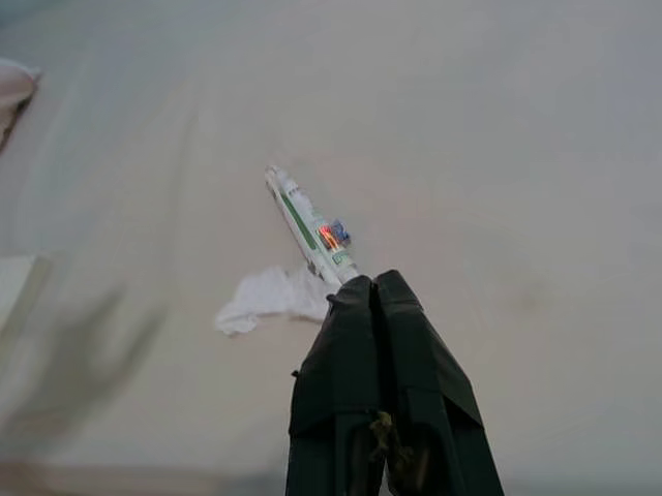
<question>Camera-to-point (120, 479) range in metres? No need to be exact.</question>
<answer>0.31</answer>
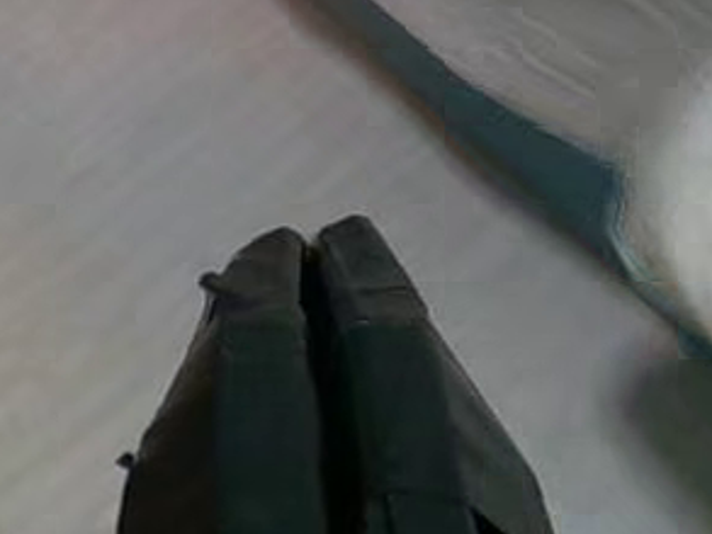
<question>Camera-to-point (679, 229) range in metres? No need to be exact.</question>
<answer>0.34</answer>
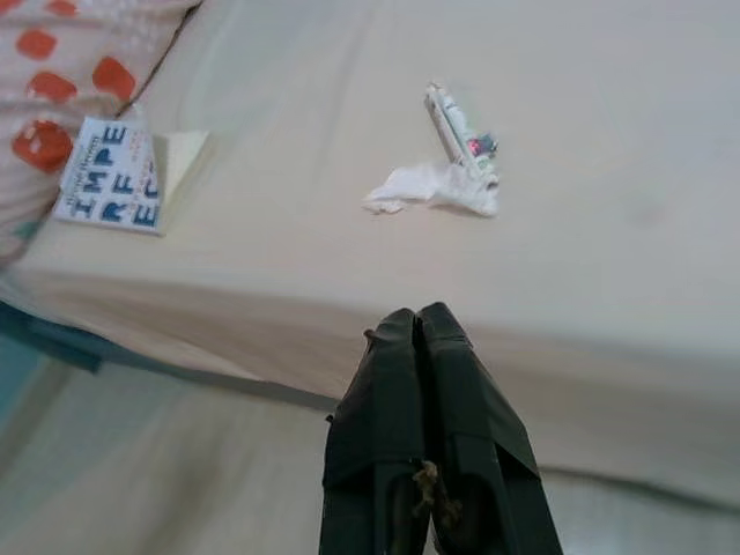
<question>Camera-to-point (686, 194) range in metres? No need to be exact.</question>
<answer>0.35</answer>
